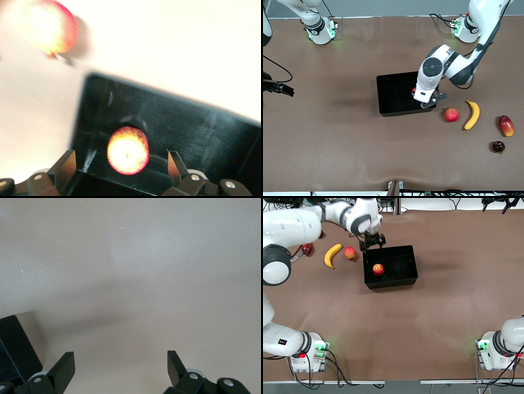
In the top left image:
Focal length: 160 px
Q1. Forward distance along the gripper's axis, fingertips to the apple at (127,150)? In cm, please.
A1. approx. 8.5 cm

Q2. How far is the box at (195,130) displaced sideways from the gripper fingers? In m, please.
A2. right 0.133 m

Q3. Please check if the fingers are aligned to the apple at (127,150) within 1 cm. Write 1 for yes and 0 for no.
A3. 0

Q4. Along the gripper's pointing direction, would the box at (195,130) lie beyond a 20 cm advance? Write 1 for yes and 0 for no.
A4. 0

